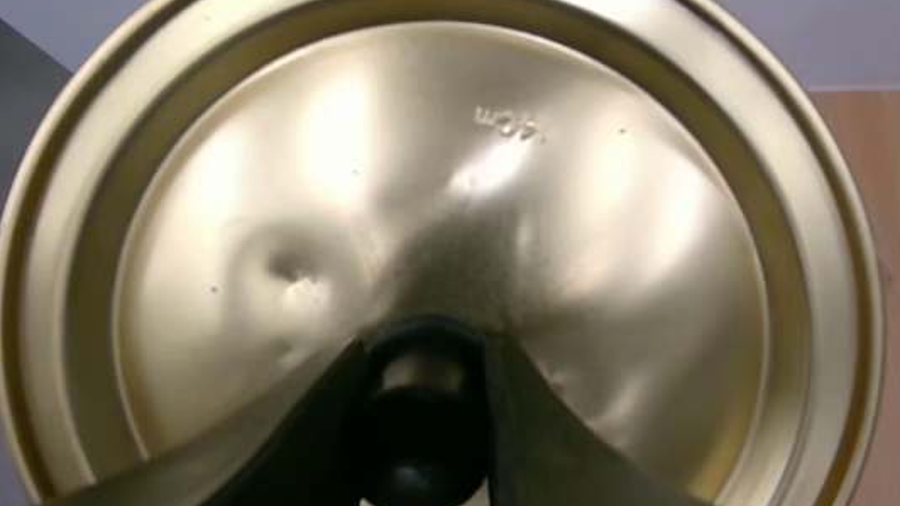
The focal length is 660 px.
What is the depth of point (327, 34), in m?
0.144
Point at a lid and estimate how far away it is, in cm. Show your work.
Position in the image: (479, 119)
Endpoints: (15, 182), (873, 262)
Size in pixels = √((873 - 15)² + (262 - 182)²) = 862 px
Real size ≈ 18.1 cm
Depth = focal length × real size / size in pixels = 660 × 18.1 / 862 = 13.9 cm
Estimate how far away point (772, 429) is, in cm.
14.3
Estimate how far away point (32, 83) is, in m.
1.576
